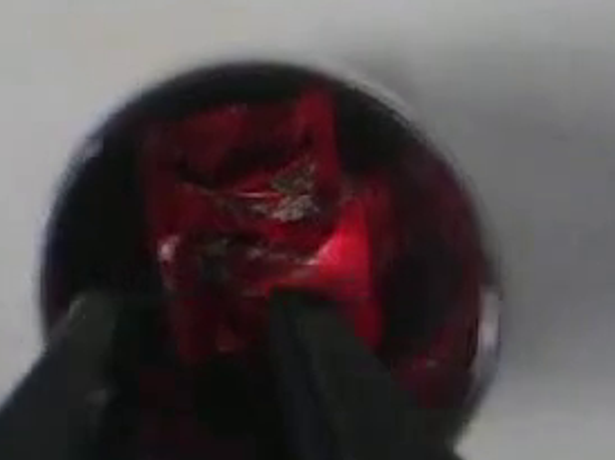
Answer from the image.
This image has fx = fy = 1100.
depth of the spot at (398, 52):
23.3 cm
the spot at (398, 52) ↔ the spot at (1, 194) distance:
9.0 cm
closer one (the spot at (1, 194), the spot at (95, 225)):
The spot at (95, 225)
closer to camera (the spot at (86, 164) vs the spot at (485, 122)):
The spot at (86, 164)
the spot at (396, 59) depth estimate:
23.3 cm
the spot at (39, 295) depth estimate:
16.4 cm
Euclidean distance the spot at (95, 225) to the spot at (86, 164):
1.2 cm
